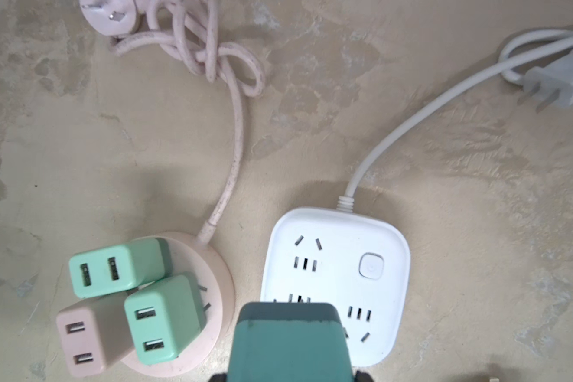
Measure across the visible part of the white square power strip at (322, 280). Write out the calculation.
Physical span ≈ 9.7 cm
Opposite edges: (264, 267), (405, 299)
Span in pixels = √((405 − 264)² + (299 − 267)²) = 145 px
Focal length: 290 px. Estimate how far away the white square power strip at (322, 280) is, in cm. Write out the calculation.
Distance from the camera = focal length × physical span ÷ span in pixels = 290 × 9.7 ÷ 145 = 19.4 cm
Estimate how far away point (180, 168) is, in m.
0.237
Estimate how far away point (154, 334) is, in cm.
16.8
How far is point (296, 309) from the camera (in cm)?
11.2
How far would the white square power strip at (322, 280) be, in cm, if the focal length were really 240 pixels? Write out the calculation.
Distance from the camera = focal length × physical span ÷ span in pixels = 240 × 9.7 ÷ 145 = 16.1 cm
